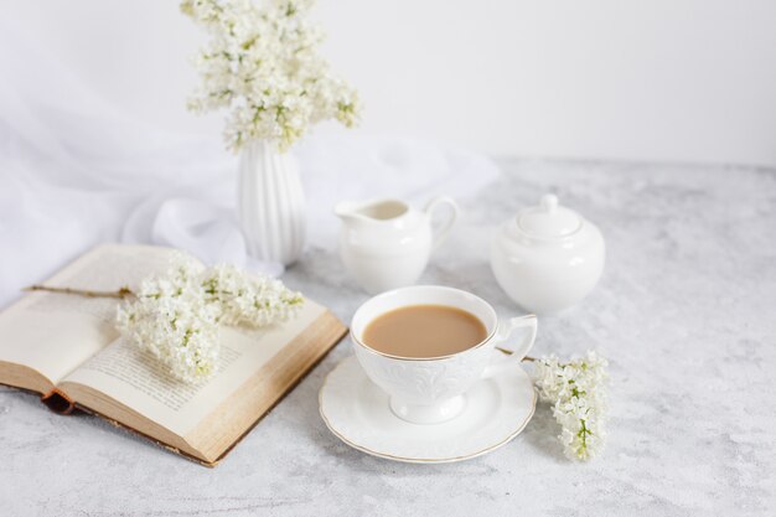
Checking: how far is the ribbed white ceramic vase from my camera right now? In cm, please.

approx. 115.4 centimetres

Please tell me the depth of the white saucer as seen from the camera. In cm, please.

approx. 93.7 centimetres

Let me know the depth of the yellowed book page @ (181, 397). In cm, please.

approx. 96.7 centimetres

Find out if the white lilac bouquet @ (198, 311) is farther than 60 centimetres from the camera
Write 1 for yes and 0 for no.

1

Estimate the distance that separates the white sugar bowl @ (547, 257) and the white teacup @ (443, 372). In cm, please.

approx. 18.4 centimetres

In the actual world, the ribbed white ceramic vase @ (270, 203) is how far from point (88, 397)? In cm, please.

approx. 25.6 centimetres

